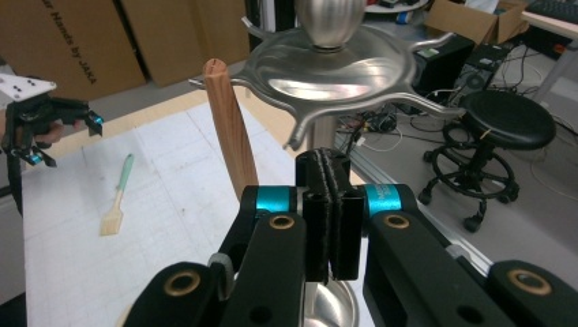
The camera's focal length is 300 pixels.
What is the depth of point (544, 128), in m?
0.99
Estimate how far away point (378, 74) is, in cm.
13.3
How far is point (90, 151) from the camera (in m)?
0.67
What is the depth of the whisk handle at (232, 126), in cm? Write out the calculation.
Real size ≈ 1.5 cm
Opposite edges: (217, 131), (243, 124)
Size in the image = √((243 − 217)² + (131 − 124)²) = 27 px
Depth = focal length × real size / size in the image = 300 × 1.5 / 27 = 16.7 cm
